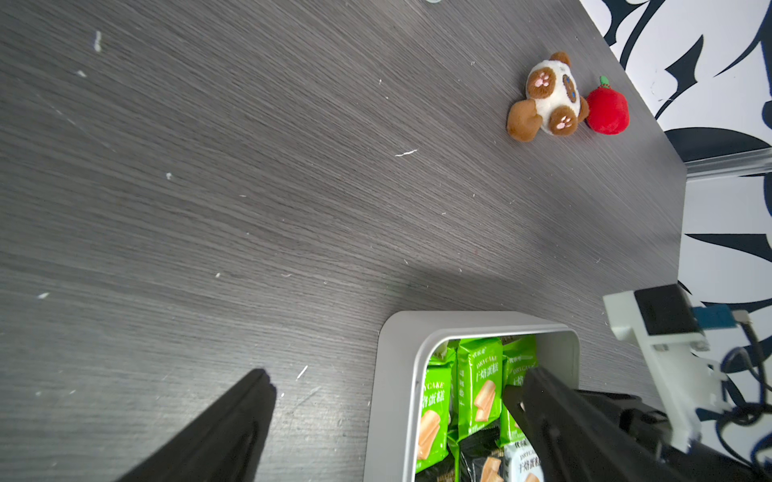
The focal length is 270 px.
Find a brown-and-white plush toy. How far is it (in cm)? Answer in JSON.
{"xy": [553, 107], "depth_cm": 28.9}
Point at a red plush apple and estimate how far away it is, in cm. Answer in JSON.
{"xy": [609, 114], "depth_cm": 36.0}
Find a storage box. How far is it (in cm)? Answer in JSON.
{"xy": [411, 342], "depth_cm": 17.9}
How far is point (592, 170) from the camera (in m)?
0.390
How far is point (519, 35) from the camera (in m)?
0.313
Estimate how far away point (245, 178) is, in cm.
16.9
